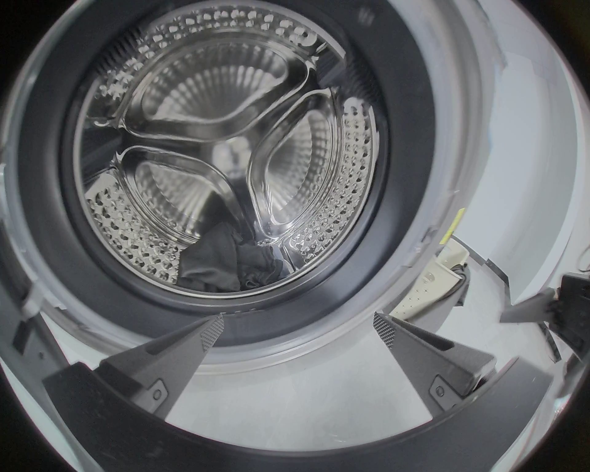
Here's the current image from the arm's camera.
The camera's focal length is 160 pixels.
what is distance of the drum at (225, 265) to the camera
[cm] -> Roughly 23.6 cm from the viewpoint.
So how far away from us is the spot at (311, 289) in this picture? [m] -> It's roughly 0.209 m from the lens.
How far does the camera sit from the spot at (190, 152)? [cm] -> The depth is 25.7 cm.
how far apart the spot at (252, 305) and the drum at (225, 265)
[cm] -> I'd say 7.8 cm.
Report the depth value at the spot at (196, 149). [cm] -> The depth is 25.9 cm.
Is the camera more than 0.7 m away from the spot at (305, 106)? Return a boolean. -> False
